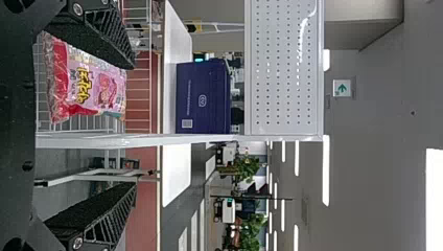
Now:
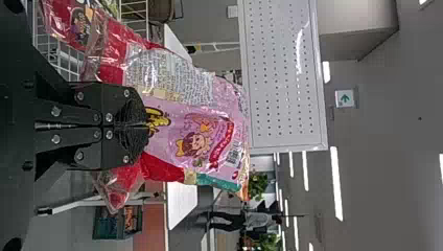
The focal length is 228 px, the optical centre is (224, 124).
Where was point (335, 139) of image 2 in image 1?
[330, 127]
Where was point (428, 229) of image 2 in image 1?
[407, 217]
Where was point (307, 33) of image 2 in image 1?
[313, 23]
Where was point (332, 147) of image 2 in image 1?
[325, 136]
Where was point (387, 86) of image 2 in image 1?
[384, 78]
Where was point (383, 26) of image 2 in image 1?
[388, 17]
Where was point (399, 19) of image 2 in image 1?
[405, 11]
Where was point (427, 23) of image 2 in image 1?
[433, 17]
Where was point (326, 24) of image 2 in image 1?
[332, 11]
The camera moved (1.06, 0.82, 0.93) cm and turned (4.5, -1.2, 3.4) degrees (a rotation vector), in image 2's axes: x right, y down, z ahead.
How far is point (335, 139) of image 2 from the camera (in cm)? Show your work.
In image 1: (330, 127)
Lens distortion: small
Without the rotation = (330, 127) rotated by (-4.5, 1.2, -3.4) degrees = (337, 139)
Parallax in x = 337 - 335 = 2 px, too small to triangulate
Depth by eye ≈ 389.4 cm
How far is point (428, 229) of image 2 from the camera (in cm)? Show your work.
In image 1: (407, 217)
Lens distortion: small
Without the rotation = (407, 217) rotated by (-4.5, 1.2, -3.4) degrees = (428, 229)
Parallax in x = 428 - 428 = 0 px, too small to triangulate
Depth by eye ≈ 189.3 cm
